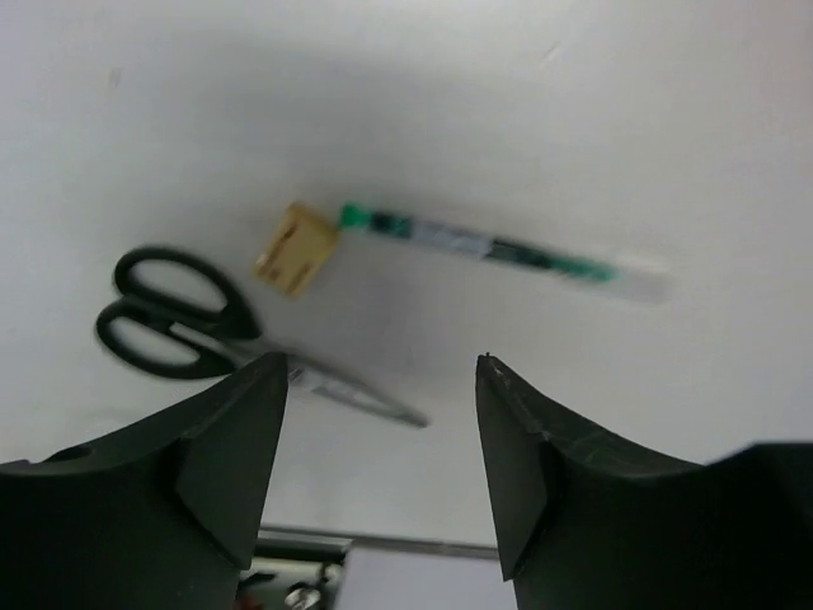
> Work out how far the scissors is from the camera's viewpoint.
about 8.6 inches
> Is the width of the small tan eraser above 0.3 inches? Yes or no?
yes
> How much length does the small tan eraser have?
about 1.3 inches
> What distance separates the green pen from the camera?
about 7.6 inches
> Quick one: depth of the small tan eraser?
about 7.4 inches
